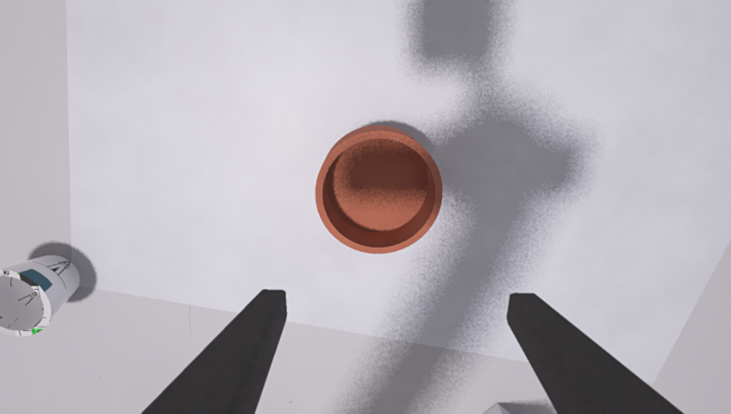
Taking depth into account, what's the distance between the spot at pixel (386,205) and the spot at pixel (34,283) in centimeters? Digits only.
21

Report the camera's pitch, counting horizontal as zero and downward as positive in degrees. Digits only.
72

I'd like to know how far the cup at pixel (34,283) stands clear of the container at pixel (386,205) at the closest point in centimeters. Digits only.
17

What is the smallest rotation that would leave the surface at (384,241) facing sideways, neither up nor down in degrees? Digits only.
0

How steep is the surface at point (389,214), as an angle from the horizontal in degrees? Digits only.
0

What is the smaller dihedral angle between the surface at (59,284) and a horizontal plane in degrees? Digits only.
78

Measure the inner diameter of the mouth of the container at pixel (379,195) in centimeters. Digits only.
6

